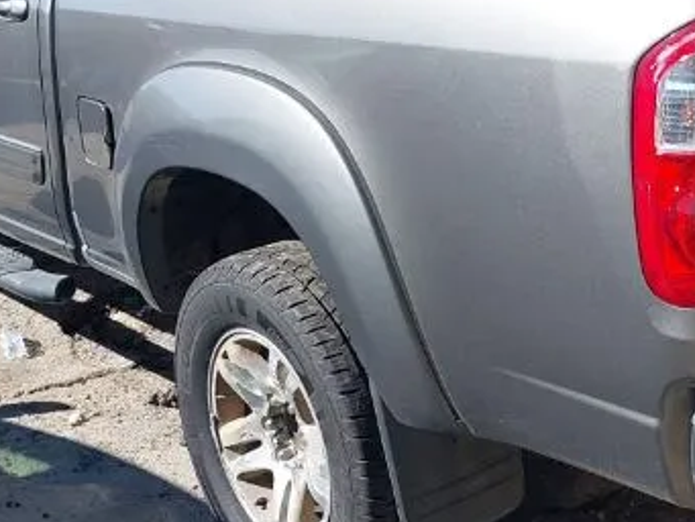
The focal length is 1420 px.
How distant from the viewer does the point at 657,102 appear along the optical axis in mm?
2083

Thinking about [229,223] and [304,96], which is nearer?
[304,96]

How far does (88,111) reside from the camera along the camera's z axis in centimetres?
353

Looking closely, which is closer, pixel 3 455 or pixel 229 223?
pixel 229 223

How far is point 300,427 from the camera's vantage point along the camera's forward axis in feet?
10.4

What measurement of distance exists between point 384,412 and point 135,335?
252 centimetres

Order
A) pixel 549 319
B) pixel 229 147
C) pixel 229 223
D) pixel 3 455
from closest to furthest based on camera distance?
1. pixel 549 319
2. pixel 229 147
3. pixel 229 223
4. pixel 3 455

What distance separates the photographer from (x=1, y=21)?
388 cm

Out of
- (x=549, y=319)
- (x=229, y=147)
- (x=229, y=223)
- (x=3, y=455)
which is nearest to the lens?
(x=549, y=319)

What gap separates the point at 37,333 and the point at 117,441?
113 centimetres

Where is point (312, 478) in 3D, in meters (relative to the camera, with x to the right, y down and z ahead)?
(-0.07, 0.47, 3.15)

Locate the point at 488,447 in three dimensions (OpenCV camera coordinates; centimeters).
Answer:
(28, 37, 285)

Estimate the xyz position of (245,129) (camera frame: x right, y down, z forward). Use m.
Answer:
(-0.20, -0.26, 2.88)

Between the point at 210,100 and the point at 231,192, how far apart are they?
1.47ft

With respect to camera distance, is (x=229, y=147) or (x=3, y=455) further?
(x=3, y=455)

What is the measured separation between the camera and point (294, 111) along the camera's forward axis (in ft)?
9.04

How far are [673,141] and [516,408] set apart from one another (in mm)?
613

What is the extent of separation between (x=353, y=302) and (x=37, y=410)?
7.19 feet

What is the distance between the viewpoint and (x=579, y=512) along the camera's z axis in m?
3.56

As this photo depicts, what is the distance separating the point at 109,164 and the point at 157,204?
181 mm

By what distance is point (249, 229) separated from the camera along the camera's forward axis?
11.4ft

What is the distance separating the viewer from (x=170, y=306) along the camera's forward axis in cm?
360

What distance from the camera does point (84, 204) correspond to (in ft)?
12.2
